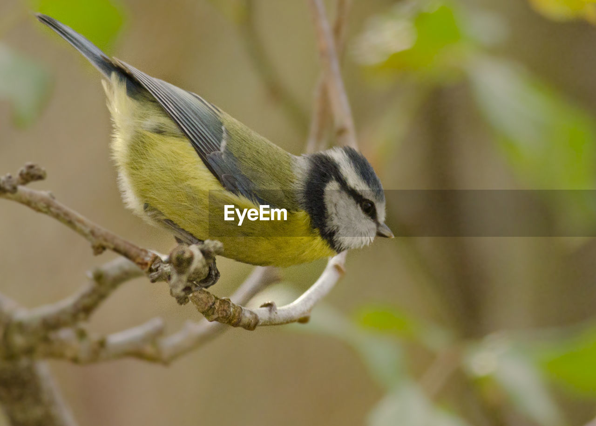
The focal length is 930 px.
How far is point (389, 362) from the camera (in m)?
0.296
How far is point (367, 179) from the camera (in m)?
0.253
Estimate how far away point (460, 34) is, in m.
0.298
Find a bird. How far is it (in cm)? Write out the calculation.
Position in the image: (229, 174)
Opposite edges: (38, 18), (391, 236)
Span in pixels = √((391 - 38)² + (236 - 18)²) = 415 px
Real span ≈ 11.3 cm
Depth = focal length · real span / span in pixels = 930 · 11.3 / 415 = 25.3 cm
